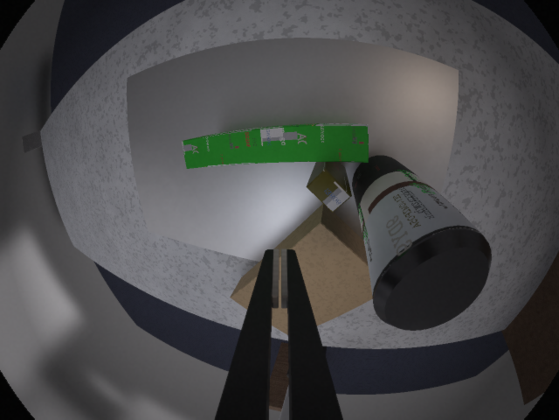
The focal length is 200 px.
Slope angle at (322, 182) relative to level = 0 degrees
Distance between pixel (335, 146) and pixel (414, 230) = 0.073 m
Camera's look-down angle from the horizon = 61 degrees
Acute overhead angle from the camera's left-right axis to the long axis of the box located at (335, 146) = 5 degrees
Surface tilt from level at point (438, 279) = 0 degrees
